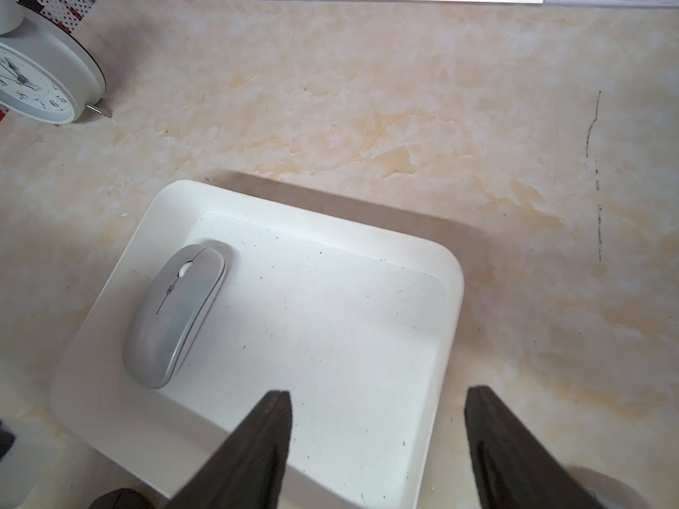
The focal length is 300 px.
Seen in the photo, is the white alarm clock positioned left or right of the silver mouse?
left
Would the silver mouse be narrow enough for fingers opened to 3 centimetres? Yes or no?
No.
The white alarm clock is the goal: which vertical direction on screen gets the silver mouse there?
up
